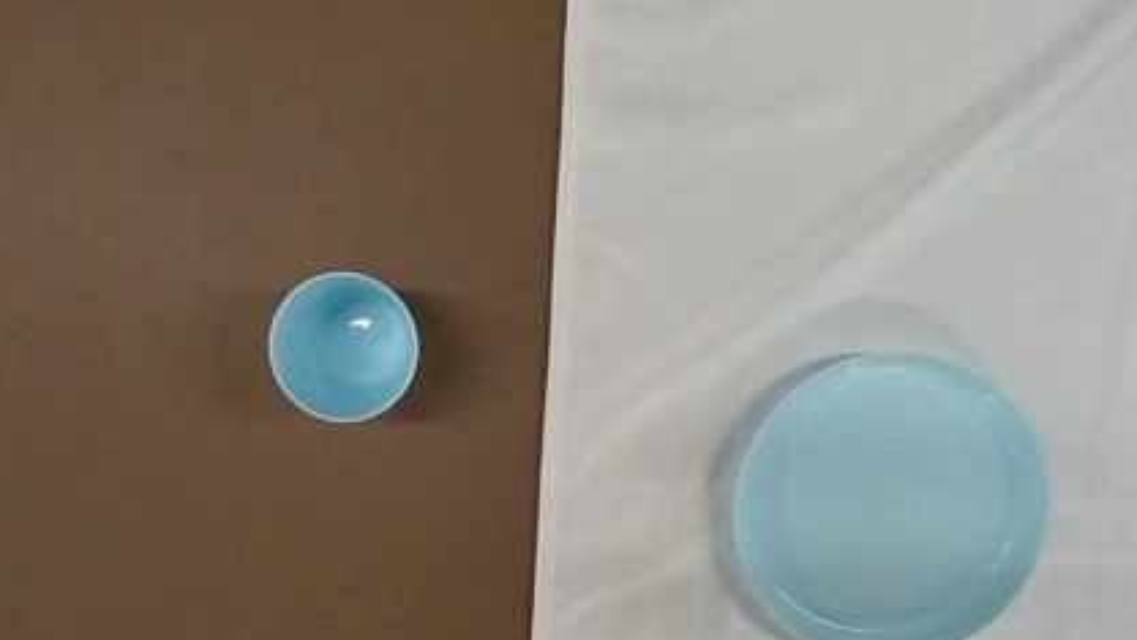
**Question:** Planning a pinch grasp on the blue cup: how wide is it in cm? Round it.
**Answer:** 9 cm

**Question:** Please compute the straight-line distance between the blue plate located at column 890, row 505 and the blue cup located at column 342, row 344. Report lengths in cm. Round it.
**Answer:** 34 cm

